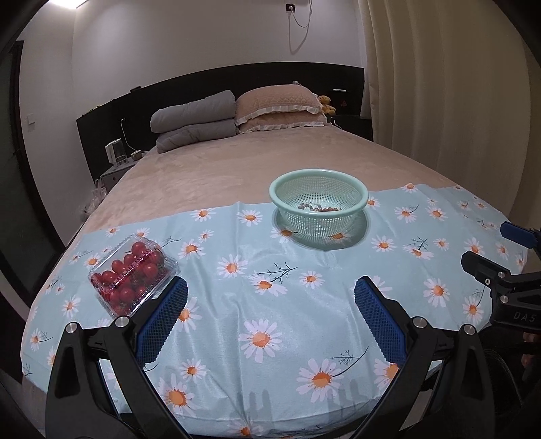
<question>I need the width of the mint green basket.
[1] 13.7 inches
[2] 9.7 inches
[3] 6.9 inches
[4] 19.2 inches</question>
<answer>[3]</answer>
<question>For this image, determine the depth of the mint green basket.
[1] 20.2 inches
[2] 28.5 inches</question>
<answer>[1]</answer>
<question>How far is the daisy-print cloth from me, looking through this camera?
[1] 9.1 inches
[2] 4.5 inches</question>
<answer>[1]</answer>
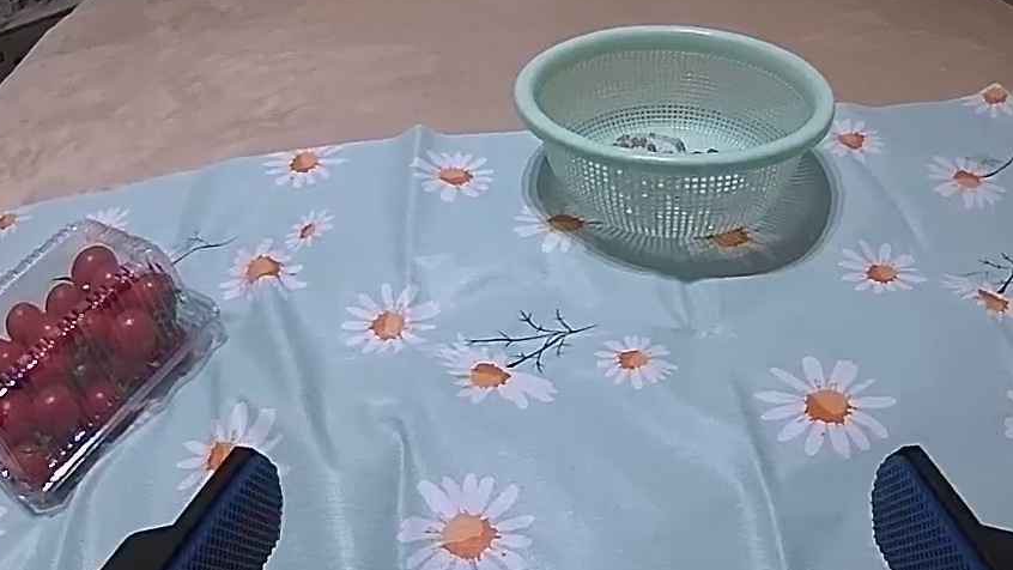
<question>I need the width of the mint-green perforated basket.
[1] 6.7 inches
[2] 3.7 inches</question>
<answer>[1]</answer>
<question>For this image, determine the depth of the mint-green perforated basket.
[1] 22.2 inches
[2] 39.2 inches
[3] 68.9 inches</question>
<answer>[1]</answer>
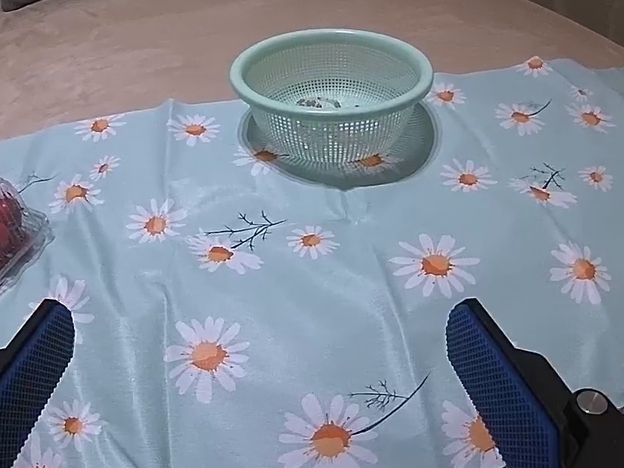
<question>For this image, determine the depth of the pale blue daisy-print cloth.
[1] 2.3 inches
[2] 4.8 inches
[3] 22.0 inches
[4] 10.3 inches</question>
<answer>[4]</answer>
